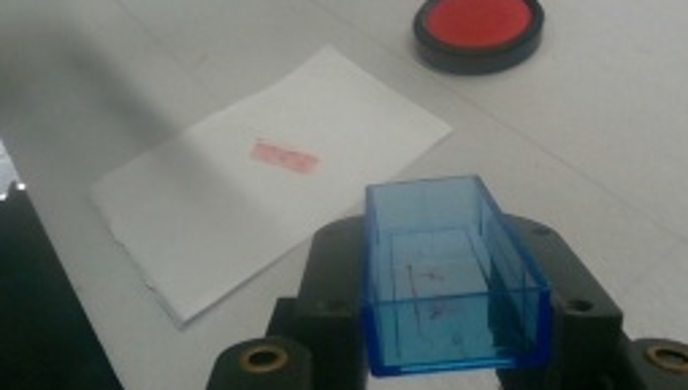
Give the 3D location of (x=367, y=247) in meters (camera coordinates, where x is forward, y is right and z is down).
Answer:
(0.098, 0.004, 0.009)

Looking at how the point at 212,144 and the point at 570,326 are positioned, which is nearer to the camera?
the point at 570,326

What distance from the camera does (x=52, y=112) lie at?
0.352 m

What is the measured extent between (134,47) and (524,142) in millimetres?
250

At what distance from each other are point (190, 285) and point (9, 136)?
6.77 inches

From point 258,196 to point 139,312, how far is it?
0.073 m

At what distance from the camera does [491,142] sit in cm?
27.1

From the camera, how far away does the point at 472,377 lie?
0.199 meters

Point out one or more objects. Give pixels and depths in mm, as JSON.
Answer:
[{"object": "white paper sheet", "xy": [266, 174], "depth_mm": 284}]

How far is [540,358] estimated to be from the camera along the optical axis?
74mm

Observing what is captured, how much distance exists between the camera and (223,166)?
29.4cm

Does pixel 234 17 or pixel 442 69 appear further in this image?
pixel 234 17

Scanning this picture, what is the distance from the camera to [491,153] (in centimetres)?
26.7

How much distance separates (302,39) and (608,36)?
6.67 inches

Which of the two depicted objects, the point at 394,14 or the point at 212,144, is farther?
the point at 394,14

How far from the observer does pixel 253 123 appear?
31.1 centimetres

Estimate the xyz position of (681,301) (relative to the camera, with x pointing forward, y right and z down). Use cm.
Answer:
(20.2, 12.1, 3.8)

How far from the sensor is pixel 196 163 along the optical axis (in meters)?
0.299
